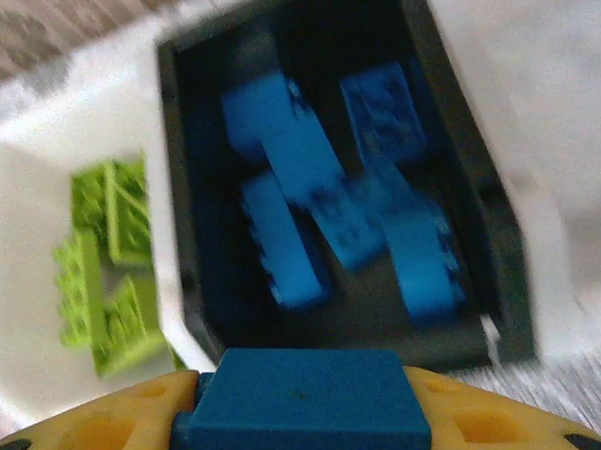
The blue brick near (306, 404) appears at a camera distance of 6.5 cm.
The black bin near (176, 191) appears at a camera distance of 17.4 cm.
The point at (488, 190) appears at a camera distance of 13.3 cm.
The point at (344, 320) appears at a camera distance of 21.0 cm.
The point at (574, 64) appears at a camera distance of 20.9 cm.
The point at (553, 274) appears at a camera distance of 13.4 cm.
